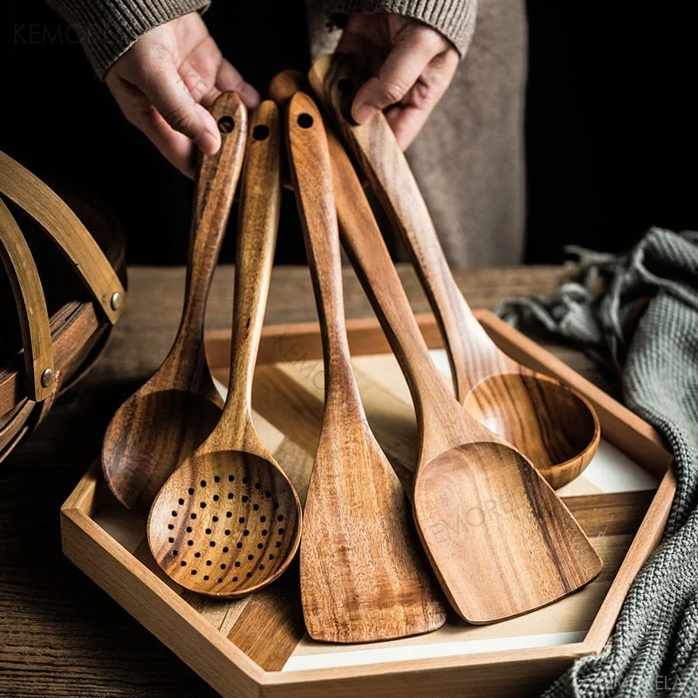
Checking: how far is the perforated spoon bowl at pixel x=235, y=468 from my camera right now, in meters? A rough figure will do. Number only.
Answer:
0.76
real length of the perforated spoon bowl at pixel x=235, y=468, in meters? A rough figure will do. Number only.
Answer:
0.30
